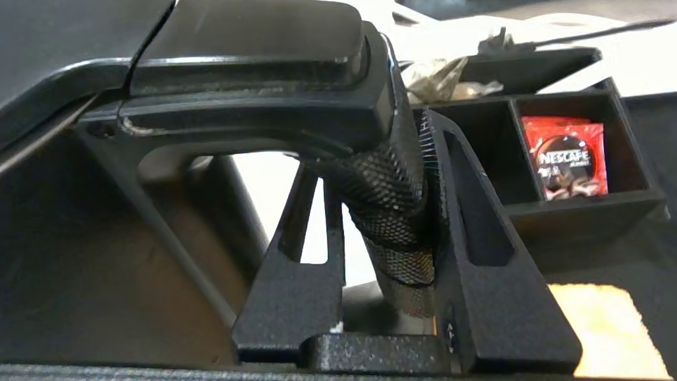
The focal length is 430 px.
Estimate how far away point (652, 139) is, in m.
0.380
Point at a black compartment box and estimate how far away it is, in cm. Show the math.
Location: (577, 220)
Edges: (498, 57), (617, 234)
Size in pixels = sqrt((617 - 498)^2 + (234 - 57)^2) = 213 px
True size: about 15.6 cm
Depth = focal length * true size / size in pixels = 430 * 15.6 / 213 = 31.5 cm
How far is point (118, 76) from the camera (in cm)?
7.6
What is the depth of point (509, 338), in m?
0.065
